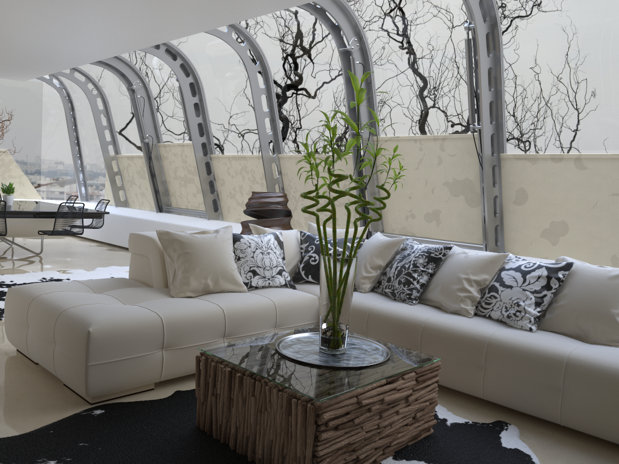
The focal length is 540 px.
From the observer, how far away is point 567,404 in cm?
293

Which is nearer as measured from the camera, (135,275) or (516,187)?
(135,275)

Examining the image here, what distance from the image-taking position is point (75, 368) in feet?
9.76

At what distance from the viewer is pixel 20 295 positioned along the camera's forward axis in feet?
12.0

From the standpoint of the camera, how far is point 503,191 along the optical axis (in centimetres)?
512

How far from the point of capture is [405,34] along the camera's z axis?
536 centimetres

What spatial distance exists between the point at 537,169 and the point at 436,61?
4.73ft

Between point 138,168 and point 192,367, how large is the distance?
7219mm

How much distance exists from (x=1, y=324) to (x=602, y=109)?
5296 millimetres

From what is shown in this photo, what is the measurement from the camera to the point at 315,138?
6.70 m

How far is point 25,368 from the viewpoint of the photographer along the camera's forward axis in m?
3.52

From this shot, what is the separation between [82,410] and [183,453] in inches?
30.1

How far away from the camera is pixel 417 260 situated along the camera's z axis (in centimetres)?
408

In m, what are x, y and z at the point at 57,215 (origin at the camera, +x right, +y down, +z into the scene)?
(-3.46, -0.23, 7.37)

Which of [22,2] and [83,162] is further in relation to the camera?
[83,162]

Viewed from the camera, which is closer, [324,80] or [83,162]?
[324,80]

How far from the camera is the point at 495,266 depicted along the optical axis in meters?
3.76

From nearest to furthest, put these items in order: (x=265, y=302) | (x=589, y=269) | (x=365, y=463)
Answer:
(x=365, y=463) < (x=589, y=269) < (x=265, y=302)

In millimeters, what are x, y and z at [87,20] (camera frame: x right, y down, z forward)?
(-2314, -2207, 5583)

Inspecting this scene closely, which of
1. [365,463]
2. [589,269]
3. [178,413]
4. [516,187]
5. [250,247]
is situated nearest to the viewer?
[365,463]

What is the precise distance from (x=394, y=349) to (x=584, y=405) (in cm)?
104

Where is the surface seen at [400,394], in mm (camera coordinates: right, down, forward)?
(440, 785, 2592)

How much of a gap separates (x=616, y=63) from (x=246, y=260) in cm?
330
